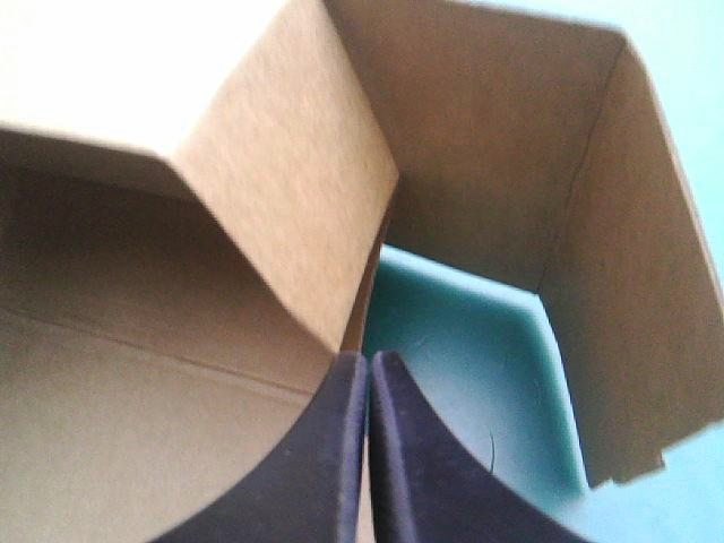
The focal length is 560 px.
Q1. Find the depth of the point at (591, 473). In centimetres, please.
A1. 27.8 centimetres.

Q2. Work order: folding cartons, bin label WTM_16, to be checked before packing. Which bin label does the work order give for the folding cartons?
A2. The bin label for the folding cartons is WTM_16.

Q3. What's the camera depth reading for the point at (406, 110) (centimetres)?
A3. 23.7 centimetres.

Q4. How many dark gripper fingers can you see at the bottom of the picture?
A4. Two

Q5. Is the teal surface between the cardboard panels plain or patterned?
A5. Mostly plain

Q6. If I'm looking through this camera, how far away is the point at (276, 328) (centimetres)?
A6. 33.6 centimetres.

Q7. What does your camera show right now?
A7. Brown cardboard panels, some folded into a box-like shape, stand on a teal surface, with two dark gripper fingers at the bottom edge.

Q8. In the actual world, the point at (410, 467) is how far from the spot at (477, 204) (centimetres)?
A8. 20.7 centimetres.

